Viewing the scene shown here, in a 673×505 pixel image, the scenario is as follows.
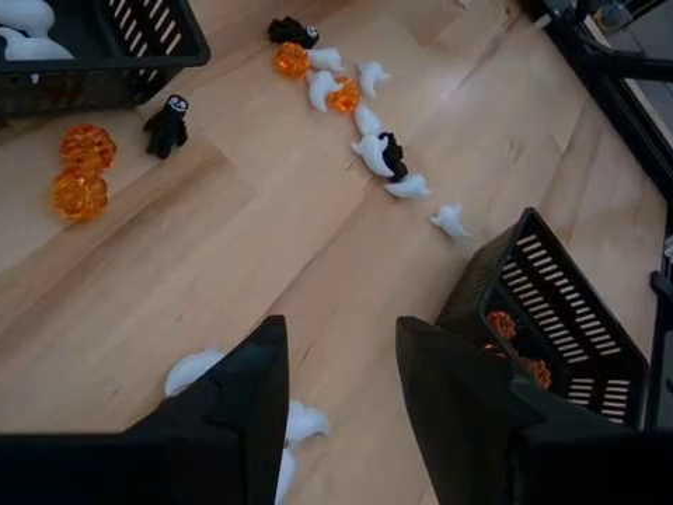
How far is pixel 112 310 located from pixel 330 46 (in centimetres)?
24.4

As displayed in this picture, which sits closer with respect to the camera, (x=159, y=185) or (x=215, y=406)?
(x=215, y=406)

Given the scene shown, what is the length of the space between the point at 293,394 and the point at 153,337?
76 mm

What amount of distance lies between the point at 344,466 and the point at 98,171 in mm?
189

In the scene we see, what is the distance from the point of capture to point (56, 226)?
188 millimetres

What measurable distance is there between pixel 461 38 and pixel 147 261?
1.283 feet

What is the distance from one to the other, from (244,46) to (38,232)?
17.2cm

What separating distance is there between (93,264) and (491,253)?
0.242 metres

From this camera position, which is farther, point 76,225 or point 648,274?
point 648,274

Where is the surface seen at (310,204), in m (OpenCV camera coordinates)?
(-0.016, -0.029, 0.276)

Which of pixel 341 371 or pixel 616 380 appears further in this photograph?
pixel 616 380

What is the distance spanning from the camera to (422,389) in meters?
0.090

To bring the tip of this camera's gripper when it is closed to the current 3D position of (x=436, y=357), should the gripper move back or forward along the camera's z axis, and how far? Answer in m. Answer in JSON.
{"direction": "back", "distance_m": 0.027}

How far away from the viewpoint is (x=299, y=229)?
0.871 ft

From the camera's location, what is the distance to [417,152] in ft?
1.165

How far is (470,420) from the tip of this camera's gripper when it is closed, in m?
0.043

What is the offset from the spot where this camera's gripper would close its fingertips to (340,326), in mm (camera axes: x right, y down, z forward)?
(-2, 22, 151)

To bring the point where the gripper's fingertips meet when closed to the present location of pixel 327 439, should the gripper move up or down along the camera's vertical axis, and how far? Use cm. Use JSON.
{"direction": "down", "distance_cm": 7.7}

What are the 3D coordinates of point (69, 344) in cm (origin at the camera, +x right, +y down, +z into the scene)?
(-10.9, 3.7, 17.7)

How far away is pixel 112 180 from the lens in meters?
0.209

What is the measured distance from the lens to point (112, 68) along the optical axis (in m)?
0.173

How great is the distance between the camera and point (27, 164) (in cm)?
18.8

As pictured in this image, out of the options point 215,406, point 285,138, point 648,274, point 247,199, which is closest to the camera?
point 215,406

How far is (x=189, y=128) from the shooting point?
0.242 meters

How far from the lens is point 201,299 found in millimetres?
217

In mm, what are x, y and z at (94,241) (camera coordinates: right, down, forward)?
(-108, -5, 195)

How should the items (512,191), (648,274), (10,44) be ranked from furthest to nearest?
(648,274) → (512,191) → (10,44)
